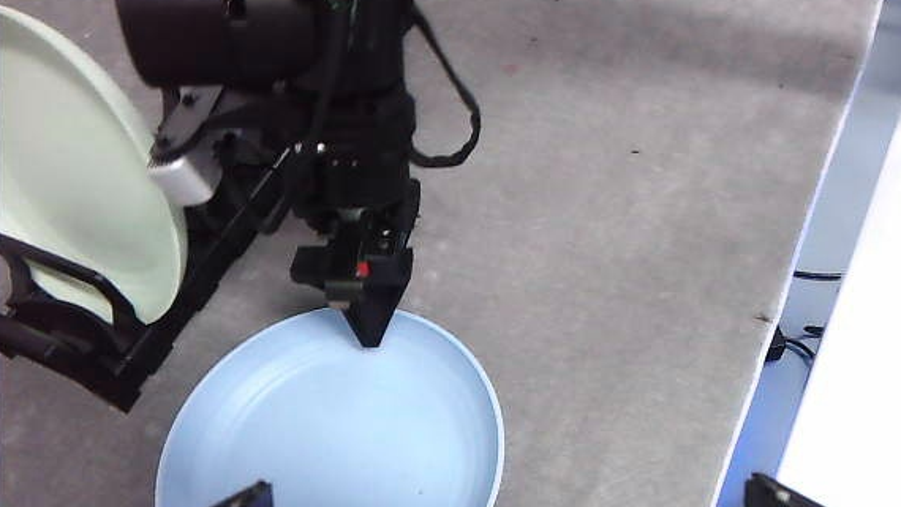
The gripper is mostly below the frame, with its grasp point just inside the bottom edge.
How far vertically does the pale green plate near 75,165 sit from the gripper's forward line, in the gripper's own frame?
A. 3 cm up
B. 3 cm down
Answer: A
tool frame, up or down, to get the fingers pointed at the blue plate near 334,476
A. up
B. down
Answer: B
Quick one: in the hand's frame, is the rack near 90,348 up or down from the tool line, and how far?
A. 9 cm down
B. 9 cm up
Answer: A
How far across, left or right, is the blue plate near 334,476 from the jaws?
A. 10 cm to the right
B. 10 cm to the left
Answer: B
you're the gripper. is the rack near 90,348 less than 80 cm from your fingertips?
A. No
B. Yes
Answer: B
